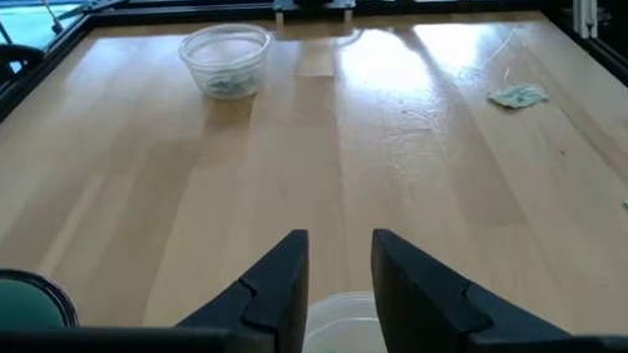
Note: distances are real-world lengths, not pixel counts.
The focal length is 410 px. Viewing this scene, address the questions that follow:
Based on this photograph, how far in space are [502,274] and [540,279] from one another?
0.081 ft

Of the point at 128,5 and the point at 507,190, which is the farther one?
the point at 128,5

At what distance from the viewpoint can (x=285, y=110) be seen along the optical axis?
445mm

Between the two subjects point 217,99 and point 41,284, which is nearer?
point 41,284

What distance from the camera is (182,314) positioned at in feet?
0.850

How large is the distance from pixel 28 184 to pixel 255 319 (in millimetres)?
392

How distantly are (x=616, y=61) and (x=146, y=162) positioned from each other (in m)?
0.548

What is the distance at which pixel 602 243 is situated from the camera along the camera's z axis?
0.995 ft

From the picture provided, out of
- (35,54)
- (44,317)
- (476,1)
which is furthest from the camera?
(476,1)

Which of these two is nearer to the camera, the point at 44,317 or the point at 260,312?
the point at 260,312

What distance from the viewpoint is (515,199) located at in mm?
338

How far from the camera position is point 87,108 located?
18.08 inches

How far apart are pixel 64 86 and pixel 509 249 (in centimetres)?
52.8

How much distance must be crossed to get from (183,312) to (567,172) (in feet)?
1.098

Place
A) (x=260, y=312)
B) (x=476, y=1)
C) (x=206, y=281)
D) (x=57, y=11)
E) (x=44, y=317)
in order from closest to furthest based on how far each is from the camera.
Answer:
(x=260, y=312), (x=44, y=317), (x=206, y=281), (x=476, y=1), (x=57, y=11)

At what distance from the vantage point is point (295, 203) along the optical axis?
0.338 m

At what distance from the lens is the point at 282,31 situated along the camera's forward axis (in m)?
0.597

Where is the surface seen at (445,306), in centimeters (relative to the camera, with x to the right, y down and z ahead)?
(2.1, 2.1, 6.5)

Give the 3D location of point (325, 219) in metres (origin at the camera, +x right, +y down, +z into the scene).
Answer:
(0.008, 0.034, 0.323)

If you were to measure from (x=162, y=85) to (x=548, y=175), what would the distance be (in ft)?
1.399

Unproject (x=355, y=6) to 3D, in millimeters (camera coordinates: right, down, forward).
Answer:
(61, -257, 618)

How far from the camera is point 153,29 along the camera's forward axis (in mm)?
622

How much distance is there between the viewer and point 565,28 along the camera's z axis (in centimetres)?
57.6
